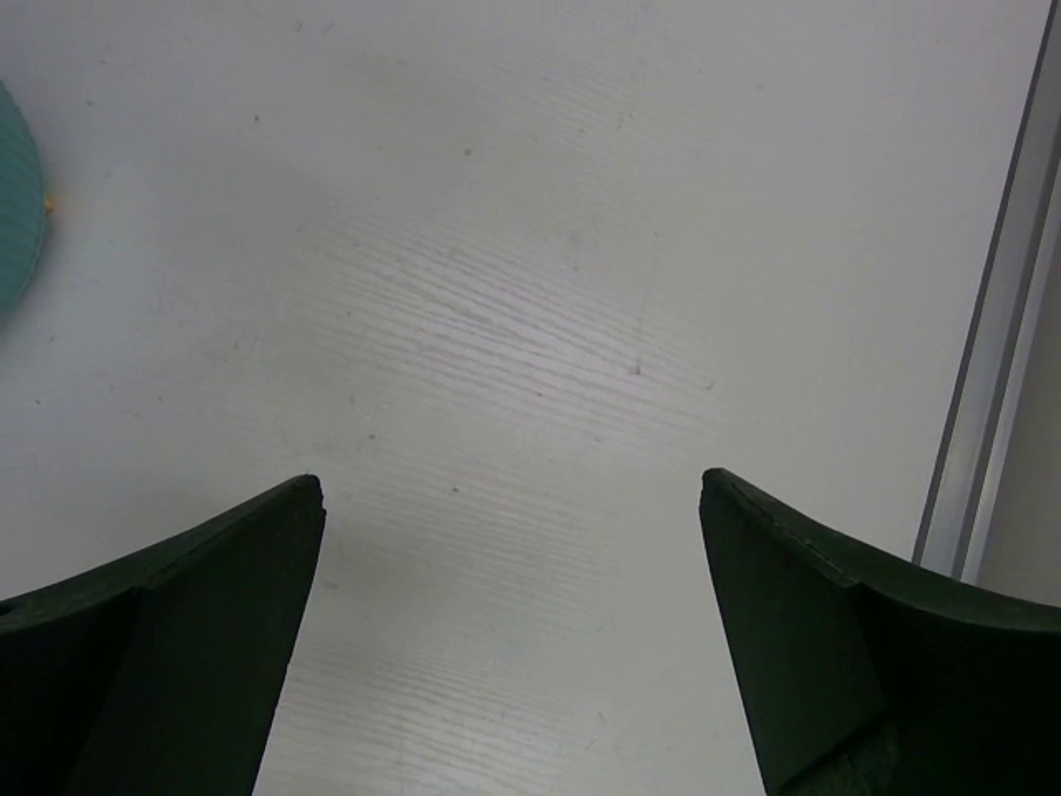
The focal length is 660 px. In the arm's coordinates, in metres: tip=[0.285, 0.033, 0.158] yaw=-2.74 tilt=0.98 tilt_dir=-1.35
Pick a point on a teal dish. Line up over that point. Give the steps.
Teal dish: at (20, 161)
Spot straight below the gripper: (443, 475)
Offset right in the picture ≈ -0.142 m
Offset up in the picture ≈ 0.105 m
Picture right, in the arm's axes = (cos(yaw), sin(yaw)) = (cos(-2.74), sin(-2.74)) = (-0.920, -0.391)
Picture up, in the arm's axes = (-sin(yaw), cos(yaw)) = (0.391, -0.920)
Move = offset right * picture right + offset up * picture up = -0.142 * (-0.920, -0.391) + 0.105 * (0.391, -0.920) = (0.172, -0.041) m
Target = tip + move = (0.285, 0.033) + (0.172, -0.041) = (0.457, -0.008) m
Length of the move = sqrt(0.172^2 + (-0.041)^2) = 0.177 m
Lined up already (within 0.02 m)? 0.177 >= 0.02, so no
